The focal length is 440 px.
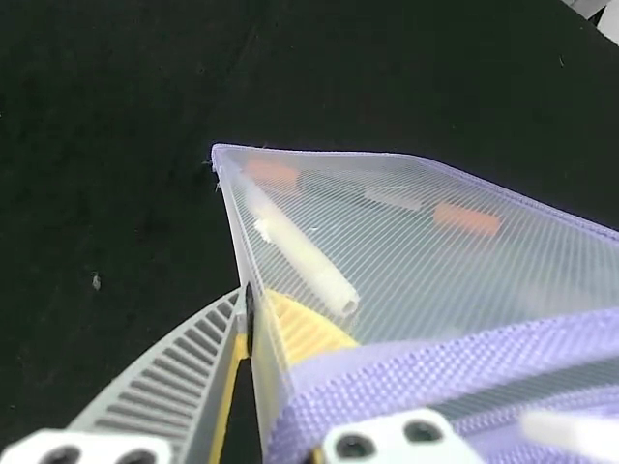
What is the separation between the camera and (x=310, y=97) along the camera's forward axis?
11.51 inches

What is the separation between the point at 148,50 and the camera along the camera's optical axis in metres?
0.26

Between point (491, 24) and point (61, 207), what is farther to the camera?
point (491, 24)

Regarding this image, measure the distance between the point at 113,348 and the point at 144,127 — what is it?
129mm

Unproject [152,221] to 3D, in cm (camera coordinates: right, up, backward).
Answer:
(-9.1, 0.6, -25.1)

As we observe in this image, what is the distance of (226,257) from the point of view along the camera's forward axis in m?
0.27

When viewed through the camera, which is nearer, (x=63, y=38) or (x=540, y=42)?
(x=63, y=38)

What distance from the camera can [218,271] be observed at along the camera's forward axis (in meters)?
0.27

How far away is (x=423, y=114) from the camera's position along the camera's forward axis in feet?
1.04

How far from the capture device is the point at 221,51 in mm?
279

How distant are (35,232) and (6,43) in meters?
0.10

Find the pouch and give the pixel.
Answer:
(406, 243)

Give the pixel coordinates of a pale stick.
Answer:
[295, 246]

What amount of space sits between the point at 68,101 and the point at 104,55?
34 mm

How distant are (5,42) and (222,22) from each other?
0.403ft

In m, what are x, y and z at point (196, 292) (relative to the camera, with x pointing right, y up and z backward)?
(-0.068, -0.037, -0.264)

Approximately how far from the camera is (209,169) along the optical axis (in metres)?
0.27

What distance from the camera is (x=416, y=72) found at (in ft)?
1.03
